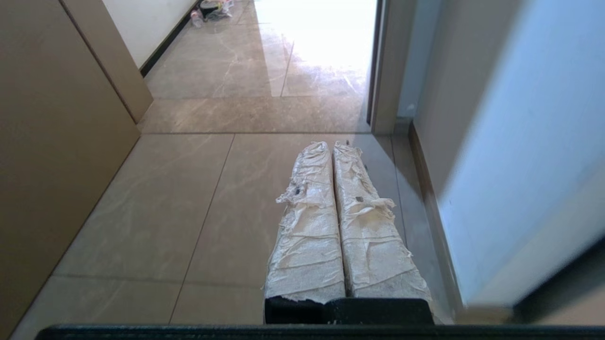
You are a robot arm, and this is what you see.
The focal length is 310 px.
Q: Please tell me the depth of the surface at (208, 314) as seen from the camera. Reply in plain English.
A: The surface at (208, 314) lies at roughly 75.8 centimetres from the camera.
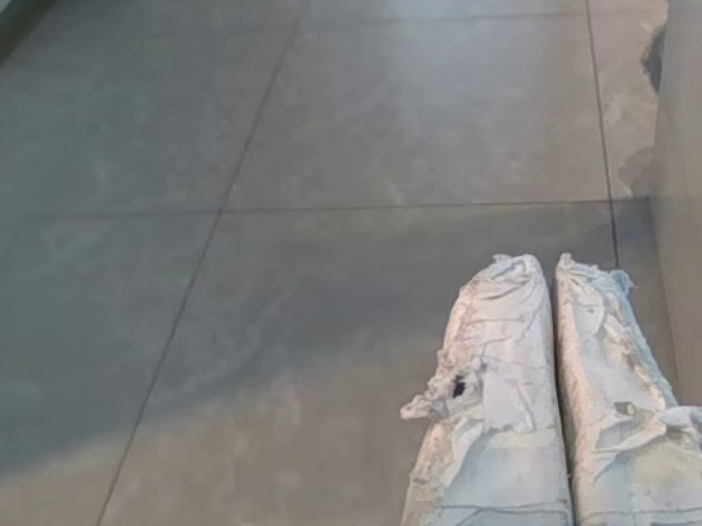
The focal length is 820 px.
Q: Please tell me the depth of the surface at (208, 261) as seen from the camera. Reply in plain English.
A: The surface at (208, 261) lies at roughly 124.5 centimetres from the camera.
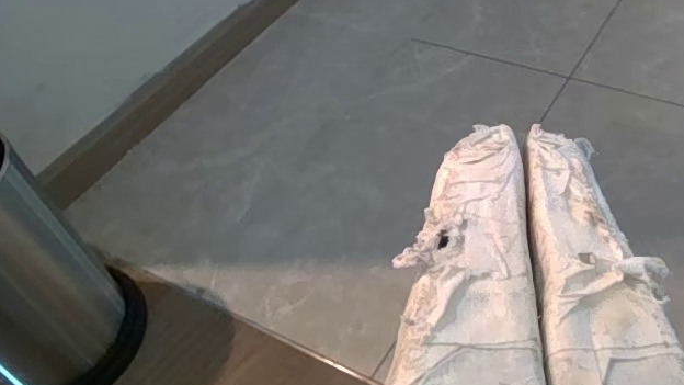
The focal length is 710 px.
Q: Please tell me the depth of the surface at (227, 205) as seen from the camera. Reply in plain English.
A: The surface at (227, 205) lies at roughly 109.8 centimetres from the camera.
